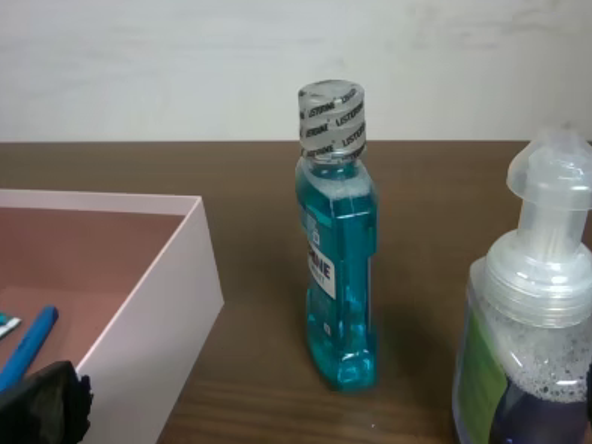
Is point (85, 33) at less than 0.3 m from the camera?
No
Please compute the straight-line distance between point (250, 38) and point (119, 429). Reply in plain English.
Measured point to point, point (250, 38) and point (119, 429) are 0.465 m apart.
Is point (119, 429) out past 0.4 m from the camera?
No
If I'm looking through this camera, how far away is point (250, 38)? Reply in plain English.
Point (250, 38) has a depth from the camera of 0.577 m.
